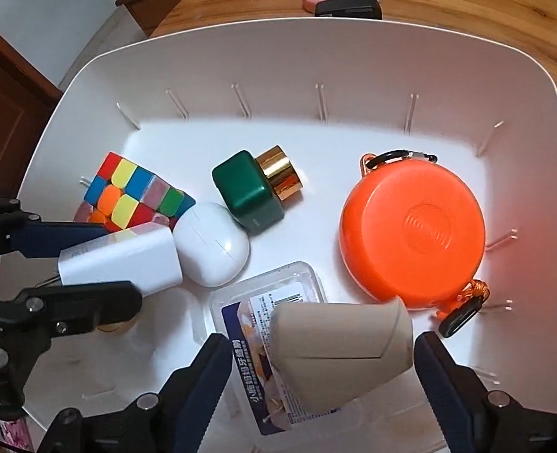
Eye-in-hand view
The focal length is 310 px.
[request] What distance is the spot at (330, 108) from the camera at?
[reply] Estimated at 187 millimetres.
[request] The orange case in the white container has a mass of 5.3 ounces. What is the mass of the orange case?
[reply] The orange case has a mass of 5.3 ounces.
[request] Relative to the camera, is the spot at (88, 217) farther off than the spot at (527, 370)?
[reply] Yes
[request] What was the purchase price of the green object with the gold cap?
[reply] The purchase price of that object cannot be determined from the photo.
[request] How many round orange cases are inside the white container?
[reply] One round orange case.
[request] Give me the depth of the beige case near (340, 353).
[reply] Estimated at 97 millimetres.
[request] How far off is the orange case near (412, 231) from the beige case near (340, 353)?
[reply] Approximately 65 millimetres.
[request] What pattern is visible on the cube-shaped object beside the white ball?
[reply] It displays a grid of small squares in several different colours.
